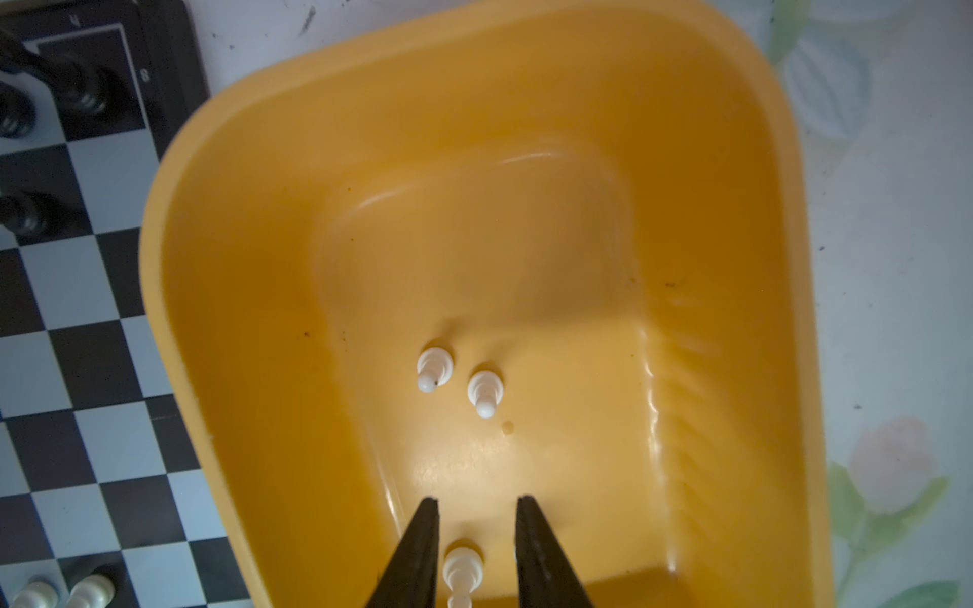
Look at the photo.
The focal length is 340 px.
Prompt: Give the vector from the gripper fingertips to the small white plastic pawn in inches, in the camera frame with x right, y down, z forward.
Response: (-0.2, 2.3, 2.6)

